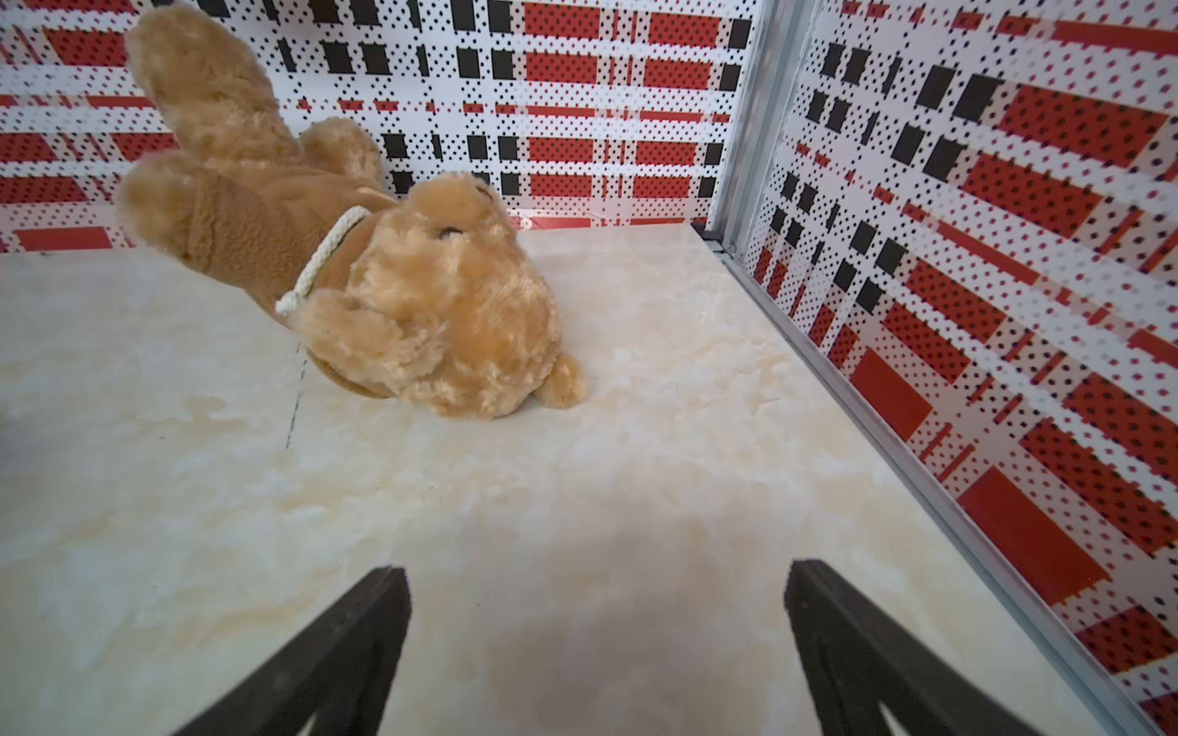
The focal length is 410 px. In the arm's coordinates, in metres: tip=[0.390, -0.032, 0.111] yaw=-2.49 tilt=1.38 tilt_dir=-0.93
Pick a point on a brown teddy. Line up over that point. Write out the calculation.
Brown teddy: at (415, 297)
Where the gripper would land: (579, 735)
Gap right in the picture ≈ -0.077 m
Gap up in the picture ≈ 0.114 m
Picture right, in the arm's axes = (cos(yaw), sin(yaw)) = (cos(-2.49), sin(-2.49)) = (-0.795, -0.606)
Picture up, in the arm's axes = (-sin(yaw), cos(yaw)) = (0.606, -0.795)
Move = gap right · picture right + gap up · picture up = -0.077 · (-0.795, -0.606) + 0.114 · (0.606, -0.795) = (0.130, -0.044) m
Goal = tip + move = (0.390, -0.032) + (0.130, -0.044) = (0.520, -0.076) m
Length of the move = √(0.130² + (-0.044)²) = 0.137 m
Already lined up (within 0.02 m)? 0.137 ≥ 0.02, so no
